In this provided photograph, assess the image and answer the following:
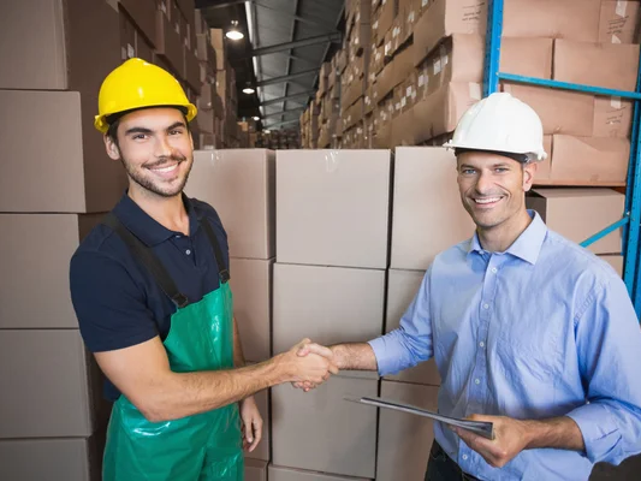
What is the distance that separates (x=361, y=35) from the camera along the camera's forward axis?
4.71 meters

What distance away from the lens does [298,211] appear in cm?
198

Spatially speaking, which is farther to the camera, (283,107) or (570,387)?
(283,107)

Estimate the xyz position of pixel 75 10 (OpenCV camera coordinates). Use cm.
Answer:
(-108, -101, 185)

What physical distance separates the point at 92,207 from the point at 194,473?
49.1 inches

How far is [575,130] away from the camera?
2510mm

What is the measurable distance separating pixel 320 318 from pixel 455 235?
29.6 inches

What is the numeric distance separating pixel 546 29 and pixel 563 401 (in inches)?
85.6

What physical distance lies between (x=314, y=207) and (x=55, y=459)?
5.74 feet

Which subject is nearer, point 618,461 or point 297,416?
point 618,461

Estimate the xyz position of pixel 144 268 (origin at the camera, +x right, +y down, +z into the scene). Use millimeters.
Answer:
(-515, 83, 1232)

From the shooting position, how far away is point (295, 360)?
4.88 feet

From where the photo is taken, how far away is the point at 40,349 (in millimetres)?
1931

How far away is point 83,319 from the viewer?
3.79 feet

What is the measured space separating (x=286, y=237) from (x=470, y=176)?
0.98 meters

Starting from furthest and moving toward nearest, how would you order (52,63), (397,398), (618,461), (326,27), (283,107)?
(283,107)
(326,27)
(397,398)
(52,63)
(618,461)

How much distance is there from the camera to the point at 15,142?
5.86 ft

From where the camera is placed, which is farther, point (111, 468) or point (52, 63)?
point (52, 63)

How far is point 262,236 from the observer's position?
203 cm

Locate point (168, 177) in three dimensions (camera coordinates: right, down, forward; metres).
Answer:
(-0.49, -0.20, 1.35)

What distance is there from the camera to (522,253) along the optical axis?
47.7 inches

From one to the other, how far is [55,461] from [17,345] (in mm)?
611

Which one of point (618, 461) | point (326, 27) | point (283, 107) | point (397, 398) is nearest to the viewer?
point (618, 461)
